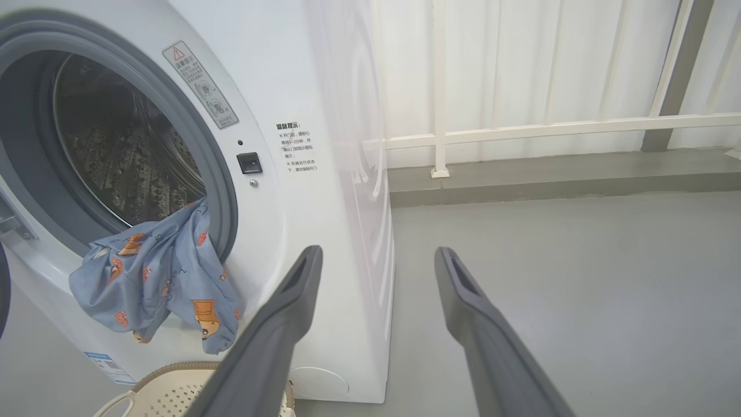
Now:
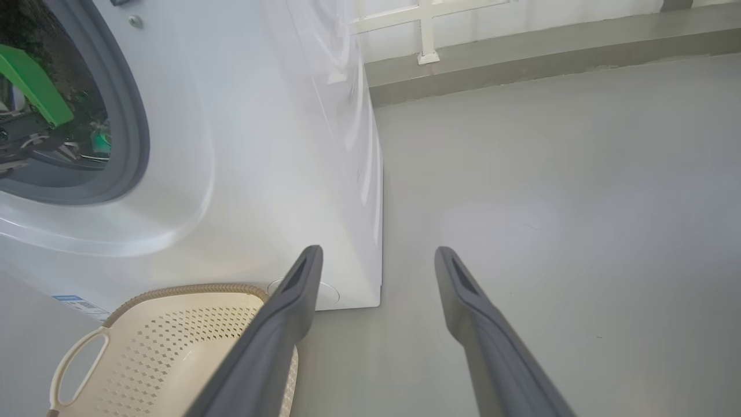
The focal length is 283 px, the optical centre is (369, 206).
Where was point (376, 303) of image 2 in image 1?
[381, 400]
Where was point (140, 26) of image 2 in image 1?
[256, 186]
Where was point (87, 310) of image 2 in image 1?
[109, 369]
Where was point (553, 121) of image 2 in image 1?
[547, 240]
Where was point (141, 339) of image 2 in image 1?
[158, 407]
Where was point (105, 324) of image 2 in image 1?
[134, 389]
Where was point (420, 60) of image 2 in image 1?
[433, 174]
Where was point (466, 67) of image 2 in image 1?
[472, 184]
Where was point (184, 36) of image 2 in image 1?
[287, 199]
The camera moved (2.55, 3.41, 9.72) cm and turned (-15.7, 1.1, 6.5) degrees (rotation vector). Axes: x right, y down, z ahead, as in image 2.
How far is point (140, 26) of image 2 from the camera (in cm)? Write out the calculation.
Match in image 1: (256, 186)
Lens distortion: too large to triangulate
Depth by eye ≈ 18.5 cm
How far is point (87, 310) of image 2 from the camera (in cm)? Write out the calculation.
Match in image 1: (109, 369)
Lens distortion: too large to triangulate
Depth by eye ≈ 48.9 cm
